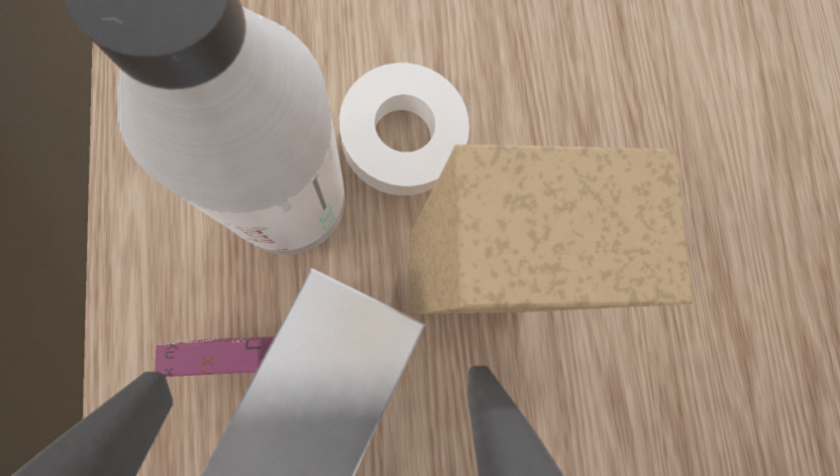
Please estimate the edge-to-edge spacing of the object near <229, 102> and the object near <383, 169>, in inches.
0.3
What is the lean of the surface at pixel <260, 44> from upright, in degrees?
27
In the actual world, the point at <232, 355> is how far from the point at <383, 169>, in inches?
4.4
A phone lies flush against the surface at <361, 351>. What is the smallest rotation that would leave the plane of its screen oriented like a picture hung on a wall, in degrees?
90
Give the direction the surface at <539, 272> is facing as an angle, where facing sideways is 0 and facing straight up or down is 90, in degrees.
90
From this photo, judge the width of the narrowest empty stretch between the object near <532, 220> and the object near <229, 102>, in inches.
1.5
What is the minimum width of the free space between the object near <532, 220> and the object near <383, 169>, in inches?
0.9
